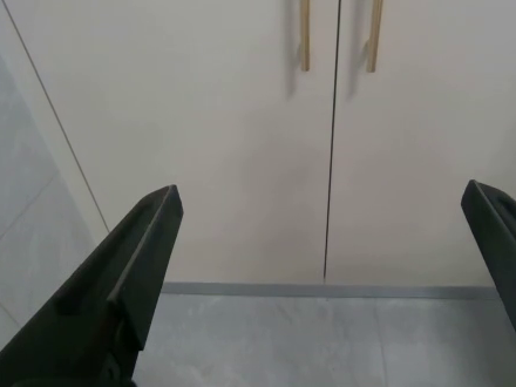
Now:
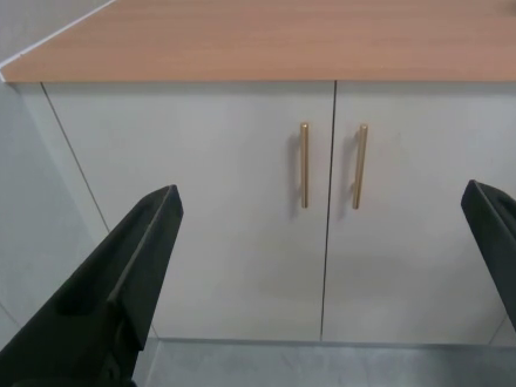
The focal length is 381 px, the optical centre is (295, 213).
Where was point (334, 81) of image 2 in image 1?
out of view
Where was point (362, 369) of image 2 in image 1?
[372, 323]
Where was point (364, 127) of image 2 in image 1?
out of view
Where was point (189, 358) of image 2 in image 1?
[170, 311]
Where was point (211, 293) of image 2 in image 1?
[192, 216]
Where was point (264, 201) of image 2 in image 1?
[254, 70]
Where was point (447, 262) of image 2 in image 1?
[480, 165]
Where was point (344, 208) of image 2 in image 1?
[355, 79]
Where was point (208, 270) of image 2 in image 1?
[186, 181]
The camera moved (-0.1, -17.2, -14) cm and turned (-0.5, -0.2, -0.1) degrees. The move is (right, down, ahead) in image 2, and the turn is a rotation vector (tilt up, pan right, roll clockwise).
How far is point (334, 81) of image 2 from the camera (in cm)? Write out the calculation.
In image 1: out of view, so can't triangulate
Depth by eye ≈ 49.3 cm
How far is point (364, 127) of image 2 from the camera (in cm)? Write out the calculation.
In image 1: out of view, so can't triangulate
Depth by eye ≈ 52.2 cm
